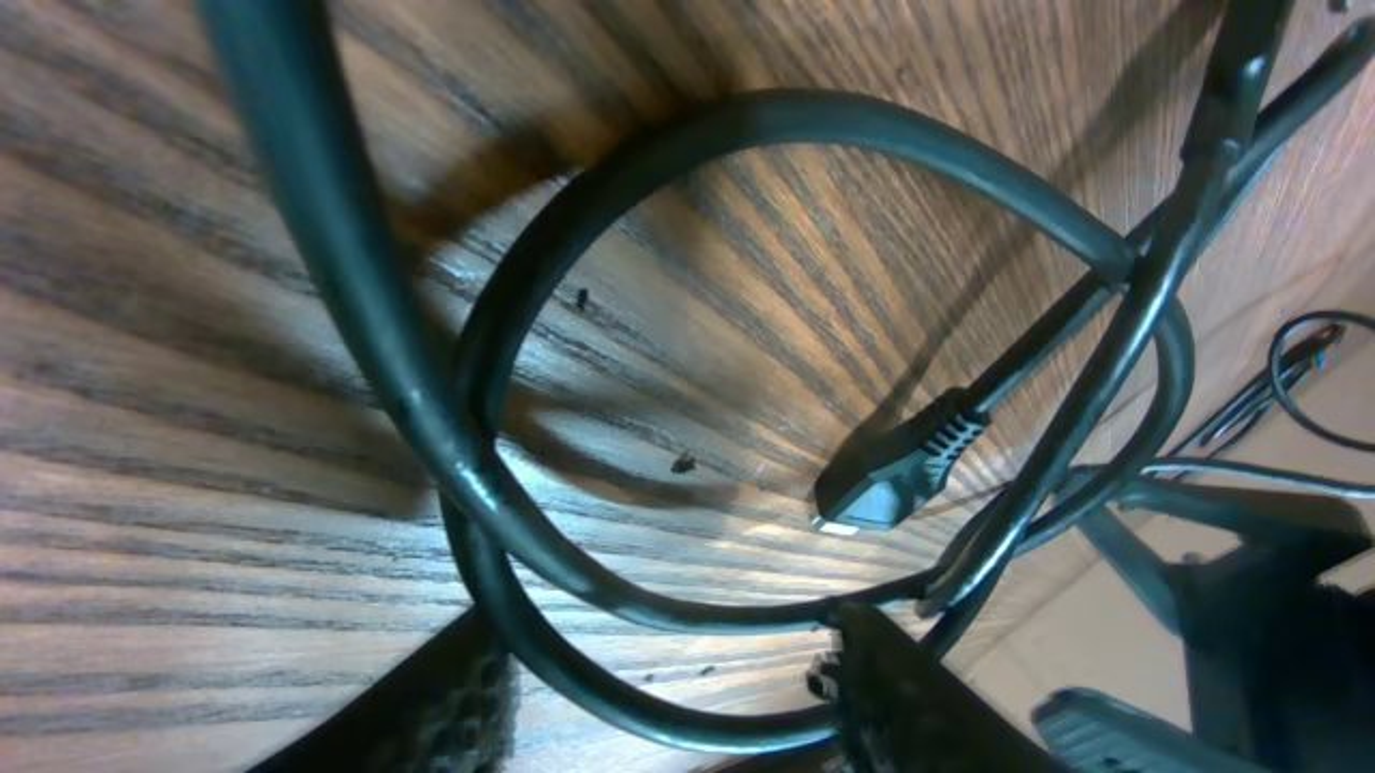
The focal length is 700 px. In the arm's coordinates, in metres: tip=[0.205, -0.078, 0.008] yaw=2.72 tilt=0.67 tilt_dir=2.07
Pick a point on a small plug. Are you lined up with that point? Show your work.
Small plug: pixel (881, 482)
Going straight down, the gripper lands at: (592, 492)
Error right in the picture ≈ 0.061 m
Error up in the picture ≈ -0.033 m
Picture right, in the arm's axes = (cos(yaw), sin(yaw)) = (cos(2.72), sin(2.72)) = (-0.912, 0.409)
Picture up, in the arm's axes = (-sin(yaw), cos(yaw)) = (-0.409, -0.912)
Move = error right * picture right + error up * picture up = 0.061 * (-0.912, 0.409) + (-0.033) * (-0.409, -0.912) = (-0.042, 0.055) m
Goal = tip + move = (0.205, -0.078) + (-0.042, 0.055) = (0.163, -0.023) m
Length of the move = sqrt((-0.042)^2 + 0.055^2) = 0.069 m
Lined up (within 0.02 m)? 0.069 >= 0.02, so no
